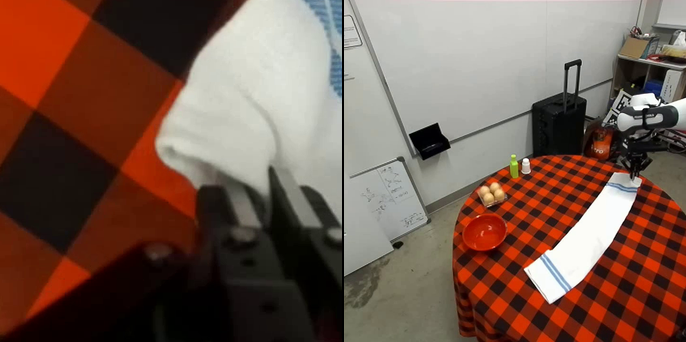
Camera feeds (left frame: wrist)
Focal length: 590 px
**Question:** The spot at 326,65 — depth? Roughly is fine.
**Answer:** Around 17 centimeters.

**Question:** The spot at 185,119 — depth? Roughly is fine.
**Answer:** Around 17 centimeters.

**Question:** The spot at 83,109 — depth? Roughly is fine.
**Answer:** Around 22 centimeters.

**Question:** The spot at 310,65 — depth? Roughly is fine.
**Answer:** Around 17 centimeters.

**Question:** The spot at 211,175 — depth? Roughly is fine.
**Answer:** Around 17 centimeters.

**Question:** The spot at 258,216 — depth? Roughly is fine.
**Answer:** Around 15 centimeters.

**Question:** So how far away from us is the spot at 10,279 in this picture? Roughly is fine.
**Answer:** Around 23 centimeters.

